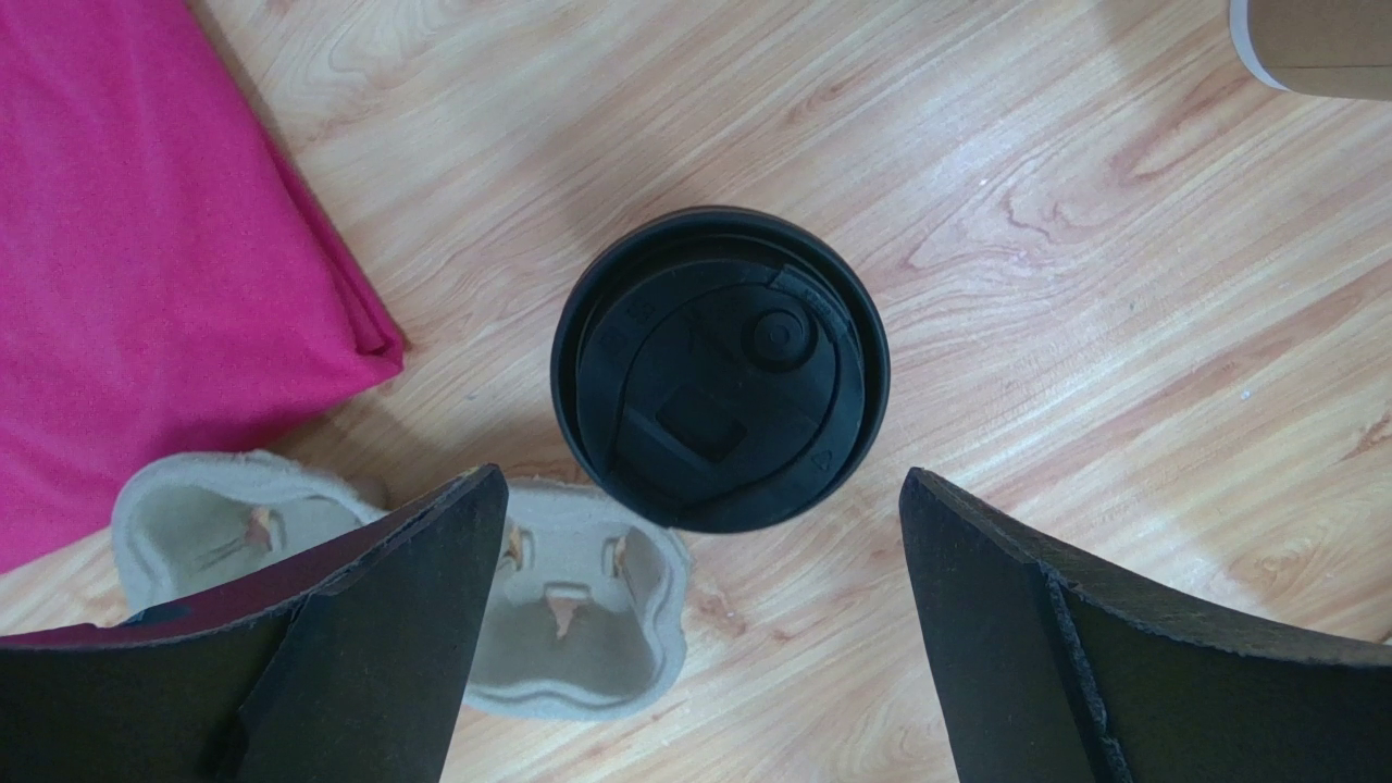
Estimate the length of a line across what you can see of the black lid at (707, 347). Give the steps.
Actual span ≈ 8.2 cm
Endpoints: (647, 226), (791, 515)
Span in the image = √((791 − 647)² + (515 − 226)²) = 323 px
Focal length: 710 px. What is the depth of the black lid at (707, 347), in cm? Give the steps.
Distance = focal length × actual span ÷ span in the image = 710 × 8.2 ÷ 323 = 18.0 cm
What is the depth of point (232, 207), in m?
0.24
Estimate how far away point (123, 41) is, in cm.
22.3
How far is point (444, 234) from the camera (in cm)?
26.3
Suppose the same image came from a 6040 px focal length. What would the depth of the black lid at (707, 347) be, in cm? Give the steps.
Distance = focal length × actual span ÷ span in the image = 6040 × 8.2 ÷ 323 = 153.3 cm
